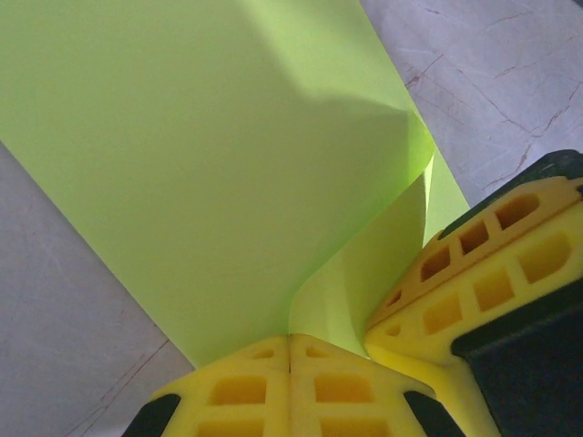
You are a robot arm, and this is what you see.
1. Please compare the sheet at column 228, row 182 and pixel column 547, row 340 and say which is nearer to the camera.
pixel column 547, row 340
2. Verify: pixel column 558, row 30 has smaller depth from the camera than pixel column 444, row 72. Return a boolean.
false
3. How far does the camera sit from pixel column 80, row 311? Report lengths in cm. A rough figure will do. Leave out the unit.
8
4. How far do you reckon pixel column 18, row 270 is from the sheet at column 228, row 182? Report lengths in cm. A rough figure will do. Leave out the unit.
5
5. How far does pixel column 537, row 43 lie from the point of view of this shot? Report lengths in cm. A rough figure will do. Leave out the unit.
13
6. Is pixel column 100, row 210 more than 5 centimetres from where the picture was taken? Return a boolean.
true
